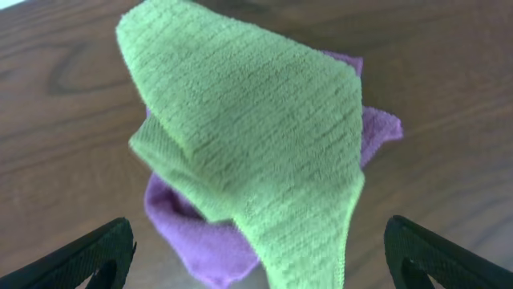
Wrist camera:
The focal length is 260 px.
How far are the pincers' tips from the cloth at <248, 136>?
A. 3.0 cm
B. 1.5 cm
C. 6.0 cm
C
